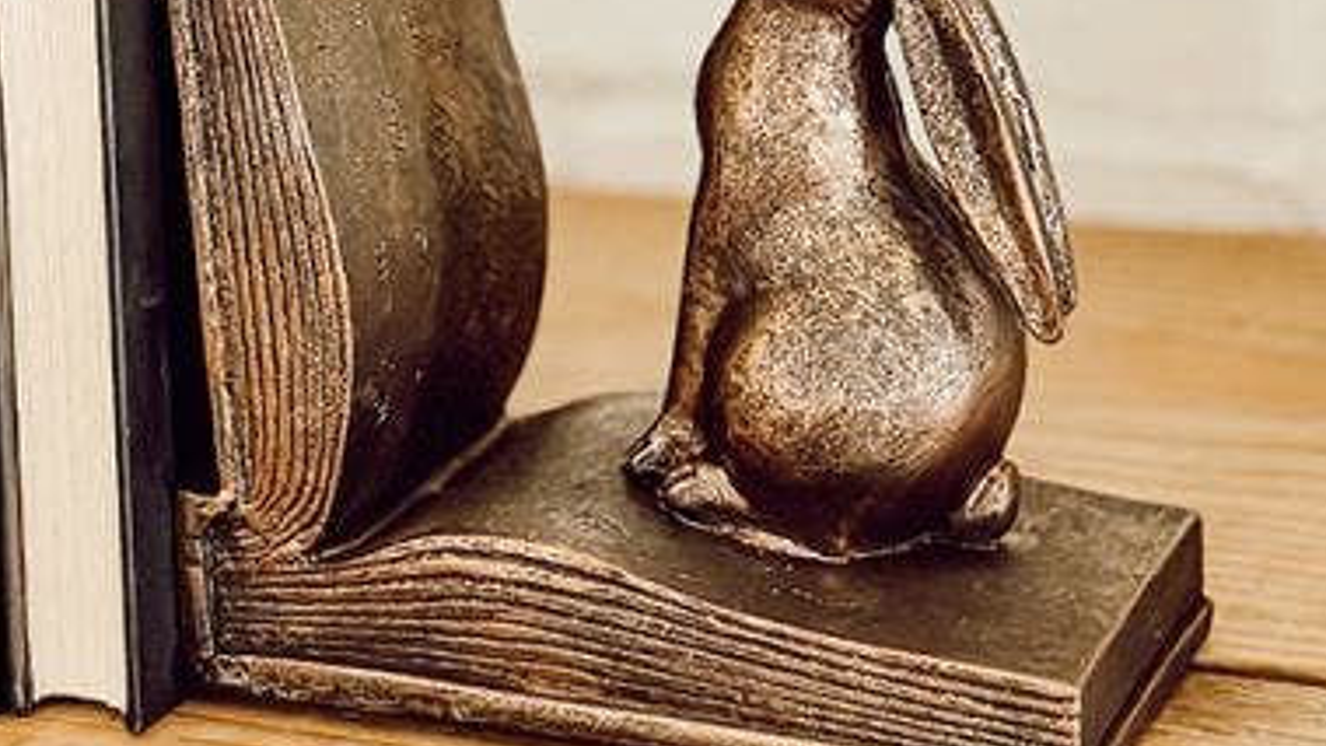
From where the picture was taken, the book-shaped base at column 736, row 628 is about 70.0 cm away.
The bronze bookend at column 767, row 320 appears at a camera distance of 71.8 cm.
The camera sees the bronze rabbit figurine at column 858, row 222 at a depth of 71.9 cm.
